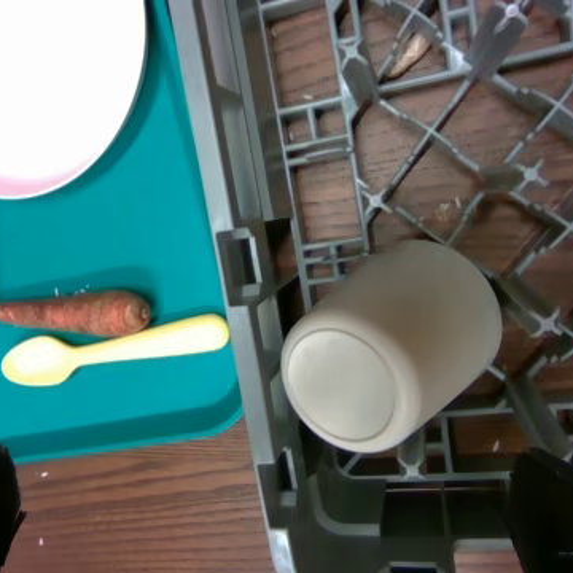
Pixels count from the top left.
To face the white-pinkish plate at (8,77) head-on, the hand should translate 15.7 cm left and 5.6 cm up.
The white-pinkish plate at (8,77) lies at roughly 31.5 cm from the camera.
Counting only the direction the gripper points, the pale yellow spoon is ahead of the jaw tips by 21.0 cm.
The separation between the fingertips and the orange-brown stick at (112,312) measures 22.4 cm.
The left-right offset of the white cup at (390,344) with respect to the end effector is 4.3 cm right.
Aligning the TCP with the pale yellow spoon requires a shift to the left.
Moving straight along its axis, the tool tip reaches the level of the white cup at (390,344) after 7.6 cm.
